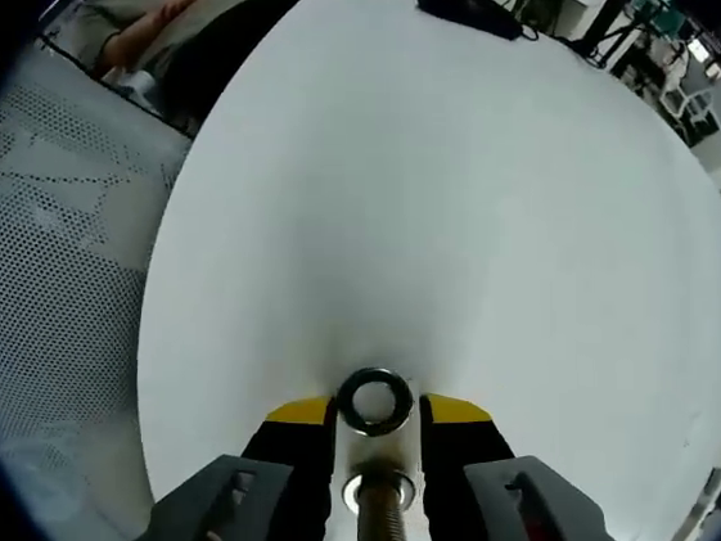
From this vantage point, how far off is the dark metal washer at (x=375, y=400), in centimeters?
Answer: 12.2cm
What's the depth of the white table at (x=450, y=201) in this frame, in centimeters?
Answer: 14.0cm
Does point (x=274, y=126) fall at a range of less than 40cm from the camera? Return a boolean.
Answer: true
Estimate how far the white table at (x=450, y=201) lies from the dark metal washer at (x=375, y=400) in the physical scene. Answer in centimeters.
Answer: 11.1cm
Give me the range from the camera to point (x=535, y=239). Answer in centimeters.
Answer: 13.5cm
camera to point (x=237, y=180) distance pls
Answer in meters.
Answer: 0.146m
